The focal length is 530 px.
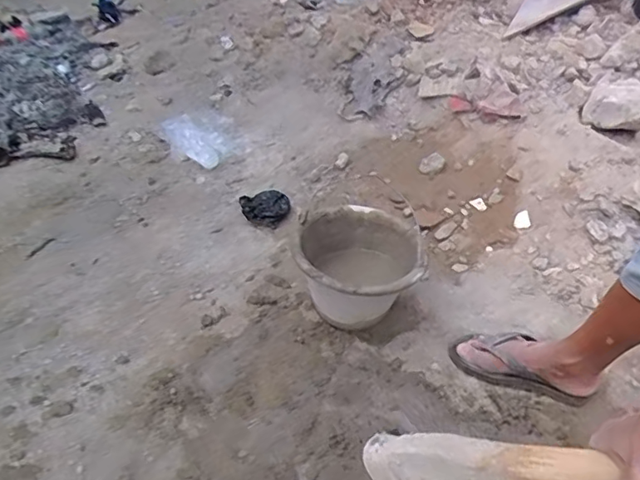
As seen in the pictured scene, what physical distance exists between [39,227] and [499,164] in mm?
1191

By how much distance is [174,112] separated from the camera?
173.6 centimetres

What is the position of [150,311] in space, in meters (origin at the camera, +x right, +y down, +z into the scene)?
(-0.352, 0.149, 1.095)

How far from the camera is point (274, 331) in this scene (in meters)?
1.055

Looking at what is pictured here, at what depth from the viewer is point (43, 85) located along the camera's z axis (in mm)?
1837

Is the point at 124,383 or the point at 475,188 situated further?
the point at 475,188

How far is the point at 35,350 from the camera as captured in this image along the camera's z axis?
1.006 m

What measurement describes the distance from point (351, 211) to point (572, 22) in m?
1.089

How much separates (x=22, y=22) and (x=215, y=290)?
175.3 centimetres

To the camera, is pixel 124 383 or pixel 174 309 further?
pixel 174 309

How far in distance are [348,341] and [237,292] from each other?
26.8cm

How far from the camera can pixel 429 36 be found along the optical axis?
1731 millimetres

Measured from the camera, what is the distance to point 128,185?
4.868ft

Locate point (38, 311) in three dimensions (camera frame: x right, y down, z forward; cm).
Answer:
(-57.9, 14.8, 108.6)

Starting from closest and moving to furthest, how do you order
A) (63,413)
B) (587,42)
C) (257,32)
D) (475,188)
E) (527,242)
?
(63,413), (527,242), (475,188), (587,42), (257,32)

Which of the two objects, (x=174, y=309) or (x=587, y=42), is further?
(x=587, y=42)

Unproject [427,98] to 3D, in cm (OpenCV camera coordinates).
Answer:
(32.0, -42.2, 157.2)

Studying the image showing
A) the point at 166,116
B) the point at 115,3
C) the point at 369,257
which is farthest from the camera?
the point at 115,3

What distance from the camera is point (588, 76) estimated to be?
1.465m

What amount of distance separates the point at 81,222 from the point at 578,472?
4.055ft

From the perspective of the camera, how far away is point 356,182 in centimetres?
144.9

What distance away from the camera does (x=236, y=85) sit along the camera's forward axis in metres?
1.810

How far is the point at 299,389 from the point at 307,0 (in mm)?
1644
